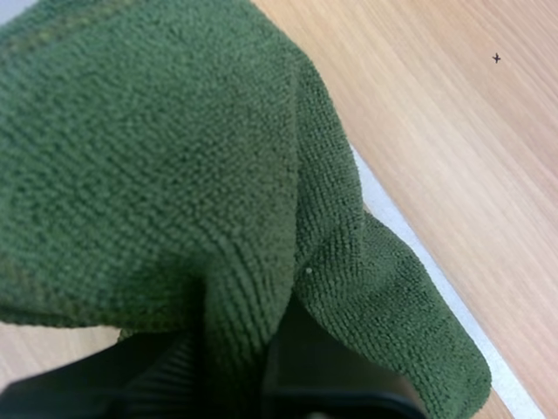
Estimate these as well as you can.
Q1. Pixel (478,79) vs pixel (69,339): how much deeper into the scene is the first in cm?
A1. 3.5

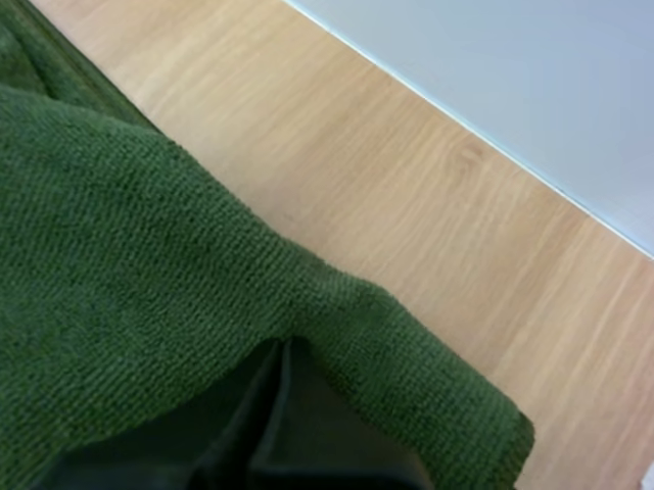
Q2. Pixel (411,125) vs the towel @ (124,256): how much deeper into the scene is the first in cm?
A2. 3.7

